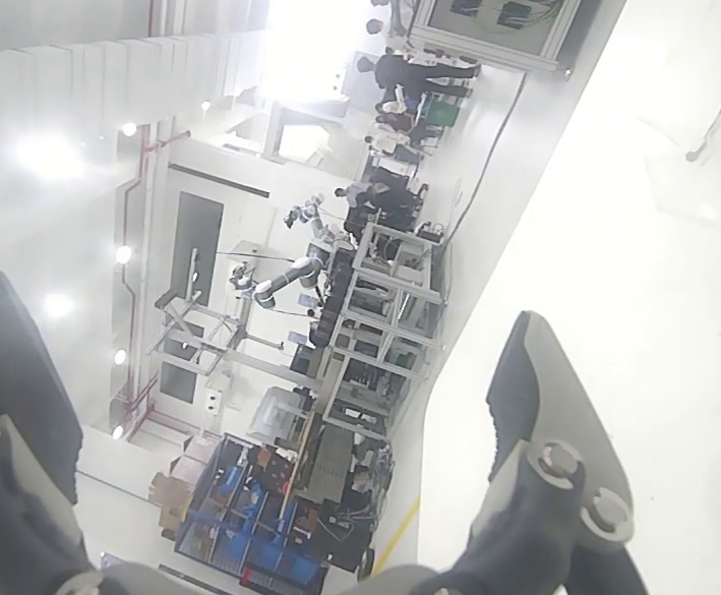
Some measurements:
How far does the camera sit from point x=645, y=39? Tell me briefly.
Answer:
Along the camera's viewing axis, point x=645, y=39 is 42.2 centimeters out.
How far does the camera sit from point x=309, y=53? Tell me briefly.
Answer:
Along the camera's viewing axis, point x=309, y=53 is 558.7 centimeters out.
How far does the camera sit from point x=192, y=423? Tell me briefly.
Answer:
Along the camera's viewing axis, point x=192, y=423 is 626.6 centimeters out.
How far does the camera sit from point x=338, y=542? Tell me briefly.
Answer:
Along the camera's viewing axis, point x=338, y=542 is 411.2 centimeters out.
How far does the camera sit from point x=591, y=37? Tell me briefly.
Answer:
Along the camera's viewing axis, point x=591, y=37 is 275.1 centimeters out.
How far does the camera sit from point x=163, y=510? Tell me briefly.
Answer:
Along the camera's viewing axis, point x=163, y=510 is 524.5 centimeters out.
